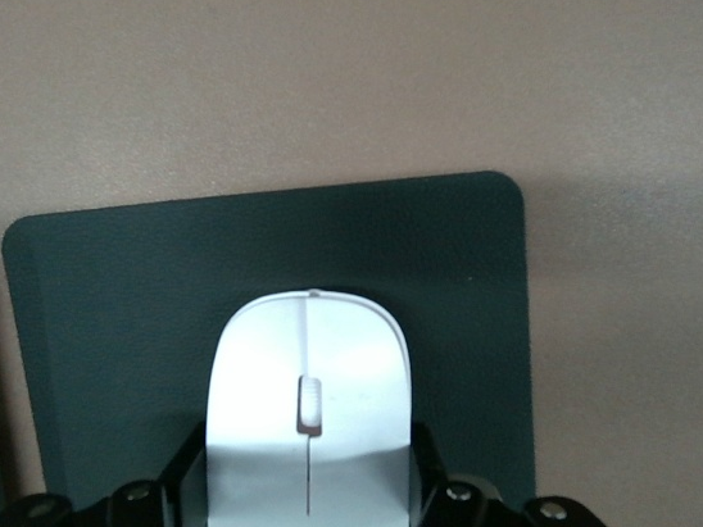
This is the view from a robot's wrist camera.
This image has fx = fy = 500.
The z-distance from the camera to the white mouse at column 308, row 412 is 136 millimetres.
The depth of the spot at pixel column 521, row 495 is 166 millimetres.
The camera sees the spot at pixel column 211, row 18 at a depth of 147 millimetres.
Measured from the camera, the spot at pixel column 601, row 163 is 155 millimetres away.
